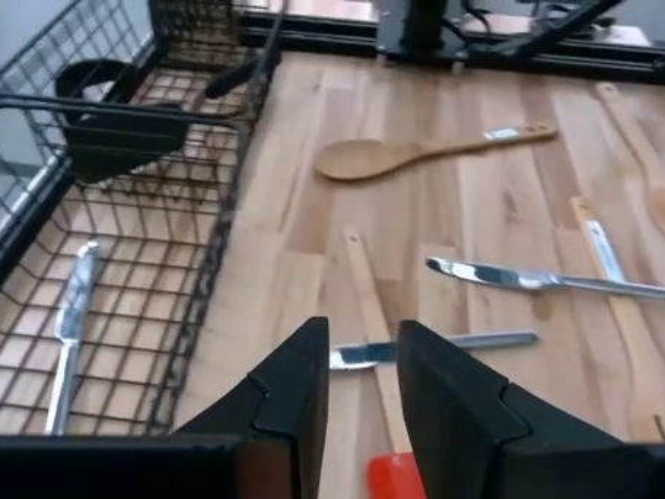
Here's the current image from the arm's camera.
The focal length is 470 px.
1. In the direction the gripper is pointing, how far off is the wooden spoon seen at (360, 159)?
Roughly 44.5 cm
2. Let me know the depth of the knife seen at (484, 275).
Roughly 43.7 cm
3. hand lined up w/ the wooden spoon seen at (360, 159) to within 1 cm? Reply YES or NO.
NO
4. Q: lateral offset of the knife seen at (484, 275) from the end effector's fingertips.
13.8 cm right
